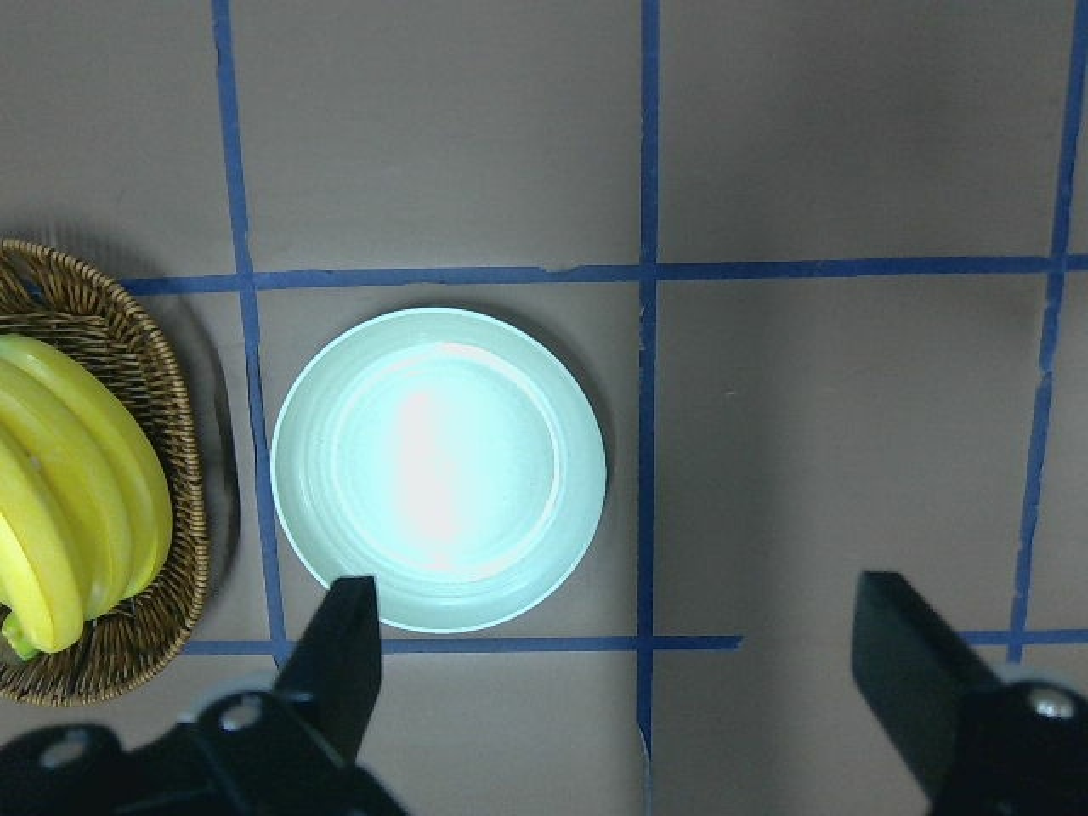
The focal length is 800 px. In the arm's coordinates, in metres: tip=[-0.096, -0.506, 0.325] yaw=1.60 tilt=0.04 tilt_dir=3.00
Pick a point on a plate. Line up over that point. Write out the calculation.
Plate: pixel (439, 449)
Where the gripper would land: (586, 377)
Offset right in the image ~ -0.089 m
Offset up in the image ~ -0.042 m
Image right, in the arm's axes = (cos(yaw), sin(yaw)) = (cos(1.60), sin(1.60)) = (-0.029, 1.000)
Image up, in the arm's axes = (-sin(yaw), cos(yaw)) = (-1.000, -0.029)
Move = offset right * image right + offset up * image up = -0.089 * (-0.029, 1.000) + (-0.042) * (-1.000, -0.029) = (0.045, -0.088) m
Target = tip + move = (-0.096, -0.506) + (0.045, -0.088) = (-0.051, -0.594) m
Length of the move = sqrt(0.045**2 + (-0.088)**2) = 0.099 m
Lined up before moving (within 0.02 m)? 0.099 >= 0.02, so no
